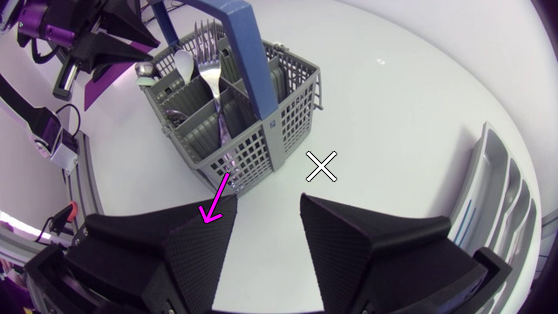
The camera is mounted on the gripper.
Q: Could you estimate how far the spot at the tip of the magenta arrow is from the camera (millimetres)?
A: 65 mm
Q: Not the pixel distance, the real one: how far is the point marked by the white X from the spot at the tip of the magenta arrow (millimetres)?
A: 213 mm
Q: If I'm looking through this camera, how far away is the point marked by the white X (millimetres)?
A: 258 mm
